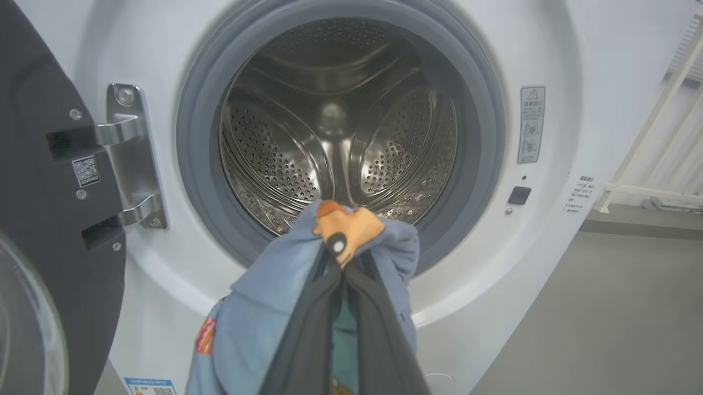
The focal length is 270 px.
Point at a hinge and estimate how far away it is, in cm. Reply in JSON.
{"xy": [123, 136], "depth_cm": 20.2}
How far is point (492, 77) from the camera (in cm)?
23.7
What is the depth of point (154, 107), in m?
0.21
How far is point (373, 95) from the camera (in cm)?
52.1
